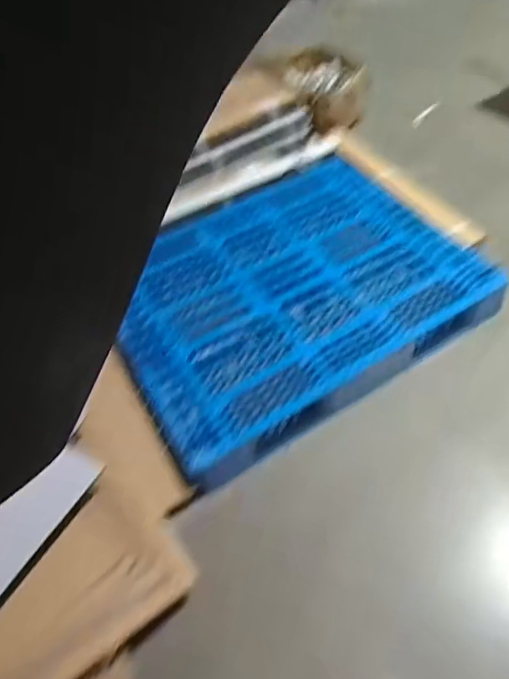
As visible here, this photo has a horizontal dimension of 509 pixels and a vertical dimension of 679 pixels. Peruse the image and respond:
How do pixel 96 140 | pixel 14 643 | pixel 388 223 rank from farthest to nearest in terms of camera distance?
pixel 388 223, pixel 14 643, pixel 96 140

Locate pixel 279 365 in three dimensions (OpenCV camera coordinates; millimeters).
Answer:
(79, 70, 1493)

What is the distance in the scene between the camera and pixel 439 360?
1600mm

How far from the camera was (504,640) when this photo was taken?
155.0 cm

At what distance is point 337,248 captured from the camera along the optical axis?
1.707 meters

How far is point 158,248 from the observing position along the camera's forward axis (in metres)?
1.724

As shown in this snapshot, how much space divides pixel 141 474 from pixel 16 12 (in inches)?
46.61

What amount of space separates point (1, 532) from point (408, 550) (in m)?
1.212

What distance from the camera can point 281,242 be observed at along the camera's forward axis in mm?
1737

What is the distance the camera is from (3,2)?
0.746 ft

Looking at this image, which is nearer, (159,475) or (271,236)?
(159,475)

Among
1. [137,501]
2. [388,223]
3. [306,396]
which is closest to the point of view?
[137,501]

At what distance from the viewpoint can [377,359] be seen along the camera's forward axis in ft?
4.927

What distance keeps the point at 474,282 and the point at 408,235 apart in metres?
0.282

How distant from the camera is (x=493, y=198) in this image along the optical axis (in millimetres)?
2272

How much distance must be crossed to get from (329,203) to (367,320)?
519 millimetres

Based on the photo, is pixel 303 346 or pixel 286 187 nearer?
pixel 303 346

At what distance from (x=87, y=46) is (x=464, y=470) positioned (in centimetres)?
169.4

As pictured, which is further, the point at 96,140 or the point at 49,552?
the point at 49,552

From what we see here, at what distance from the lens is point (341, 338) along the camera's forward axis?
4.950ft

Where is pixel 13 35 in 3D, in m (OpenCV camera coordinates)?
(-0.108, -0.139, 0.236)

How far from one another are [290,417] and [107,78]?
1.194m

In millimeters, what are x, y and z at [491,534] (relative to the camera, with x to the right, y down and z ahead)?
(772, 625, 1641)
